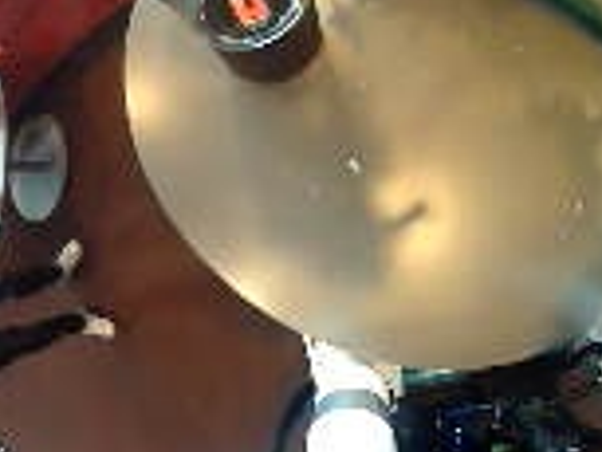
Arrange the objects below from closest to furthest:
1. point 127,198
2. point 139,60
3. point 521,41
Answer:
point 521,41, point 139,60, point 127,198

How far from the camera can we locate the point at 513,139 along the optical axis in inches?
11.54

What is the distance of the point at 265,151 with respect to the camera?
339mm

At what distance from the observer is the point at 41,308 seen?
144.0cm

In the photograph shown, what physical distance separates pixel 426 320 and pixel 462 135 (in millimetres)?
222

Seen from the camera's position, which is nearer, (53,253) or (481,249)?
(481,249)

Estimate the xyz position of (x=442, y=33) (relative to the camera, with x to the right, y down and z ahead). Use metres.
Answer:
(0.164, -0.234, 0.296)

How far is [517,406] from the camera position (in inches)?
12.14

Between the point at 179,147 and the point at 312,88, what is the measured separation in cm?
17.8

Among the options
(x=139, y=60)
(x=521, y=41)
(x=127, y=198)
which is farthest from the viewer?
(x=127, y=198)

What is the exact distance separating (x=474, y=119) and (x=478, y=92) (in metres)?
0.04

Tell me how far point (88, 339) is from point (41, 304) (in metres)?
0.46

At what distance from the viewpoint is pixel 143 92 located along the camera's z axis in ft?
1.17

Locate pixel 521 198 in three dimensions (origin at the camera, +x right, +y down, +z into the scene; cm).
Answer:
(25.9, -3.9, 29.7)

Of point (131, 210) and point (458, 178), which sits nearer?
point (458, 178)

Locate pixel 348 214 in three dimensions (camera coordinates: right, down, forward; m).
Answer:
(0.053, -0.014, 0.331)

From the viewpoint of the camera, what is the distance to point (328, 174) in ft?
1.08

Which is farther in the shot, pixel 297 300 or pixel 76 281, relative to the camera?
pixel 76 281

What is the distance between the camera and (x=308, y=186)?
0.34 metres

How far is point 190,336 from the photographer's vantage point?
4.177ft

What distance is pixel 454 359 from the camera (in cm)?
32.4

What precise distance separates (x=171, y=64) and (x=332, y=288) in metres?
0.36

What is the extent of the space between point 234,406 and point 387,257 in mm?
1343
